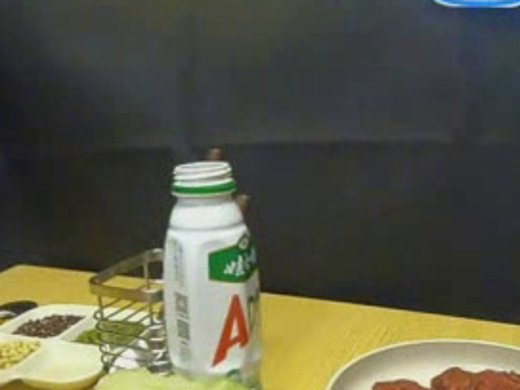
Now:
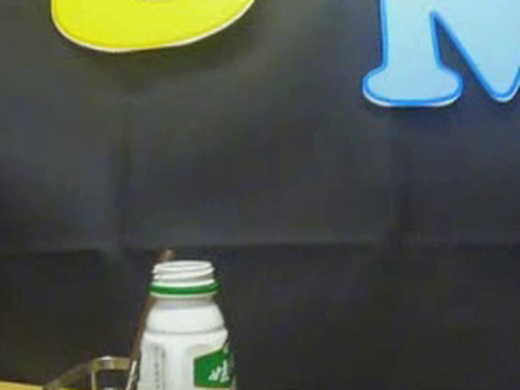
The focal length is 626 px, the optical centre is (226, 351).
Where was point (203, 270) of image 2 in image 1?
[220, 170]
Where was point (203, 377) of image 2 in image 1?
[218, 271]
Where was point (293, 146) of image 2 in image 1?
[359, 46]
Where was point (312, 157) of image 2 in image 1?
[378, 57]
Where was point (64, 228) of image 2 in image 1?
[139, 130]
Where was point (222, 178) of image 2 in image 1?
[289, 79]
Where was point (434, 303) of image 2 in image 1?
[505, 207]
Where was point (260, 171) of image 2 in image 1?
[327, 71]
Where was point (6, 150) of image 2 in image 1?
[82, 58]
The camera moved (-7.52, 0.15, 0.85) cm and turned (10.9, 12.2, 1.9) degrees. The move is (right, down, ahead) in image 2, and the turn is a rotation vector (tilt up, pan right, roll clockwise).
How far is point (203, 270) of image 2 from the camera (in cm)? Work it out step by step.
In image 1: (220, 170)
Lens distortion: too large to triangulate
Depth ≈ 37.9 cm
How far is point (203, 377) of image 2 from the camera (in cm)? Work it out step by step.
In image 1: (218, 271)
Lens distortion: too large to triangulate
Depth ≈ 37.3 cm
